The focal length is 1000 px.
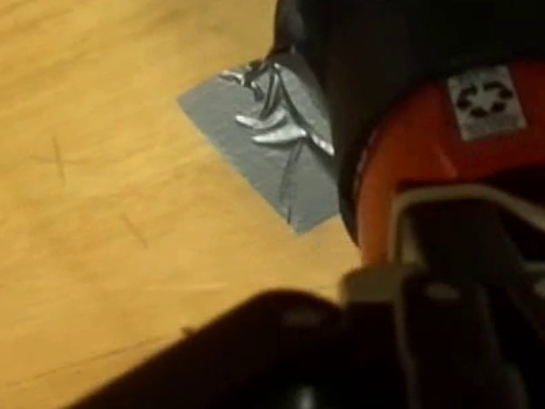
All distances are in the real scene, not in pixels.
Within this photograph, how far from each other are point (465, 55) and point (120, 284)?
183mm

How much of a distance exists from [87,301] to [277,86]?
118 millimetres

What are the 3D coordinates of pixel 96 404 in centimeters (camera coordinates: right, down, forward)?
(-1.8, 2.1, 10.6)

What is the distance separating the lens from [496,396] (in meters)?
0.10

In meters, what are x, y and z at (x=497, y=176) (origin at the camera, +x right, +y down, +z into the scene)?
(0.042, -0.005, 0.188)

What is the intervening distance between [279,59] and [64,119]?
70 mm

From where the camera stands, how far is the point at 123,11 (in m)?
0.28

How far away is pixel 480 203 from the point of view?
6.26 inches

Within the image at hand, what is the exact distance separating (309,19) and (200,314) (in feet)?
0.47

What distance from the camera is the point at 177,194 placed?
327 mm

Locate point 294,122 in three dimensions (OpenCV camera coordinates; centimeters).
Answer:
(0.7, -2.5, 30.4)

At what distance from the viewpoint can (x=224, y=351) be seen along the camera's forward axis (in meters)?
0.12

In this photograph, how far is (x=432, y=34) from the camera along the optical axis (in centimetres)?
21.8

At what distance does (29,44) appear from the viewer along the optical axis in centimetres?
28.5

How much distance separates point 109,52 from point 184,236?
0.258 feet

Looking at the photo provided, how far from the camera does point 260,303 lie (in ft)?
0.41

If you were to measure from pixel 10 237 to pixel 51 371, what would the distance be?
72 mm

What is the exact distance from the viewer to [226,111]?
30.3 centimetres
